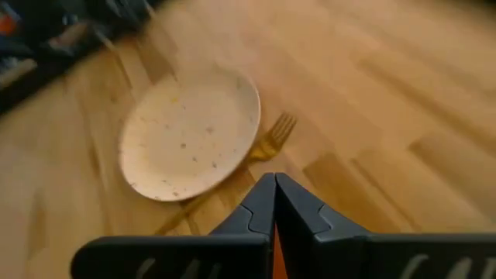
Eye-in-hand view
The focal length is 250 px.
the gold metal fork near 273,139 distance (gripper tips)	0.189 m.
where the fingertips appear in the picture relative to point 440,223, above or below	Above.
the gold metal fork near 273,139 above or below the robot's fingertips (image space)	Above.
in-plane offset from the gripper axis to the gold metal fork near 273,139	Right: 0.014 m; down: 0.047 m.
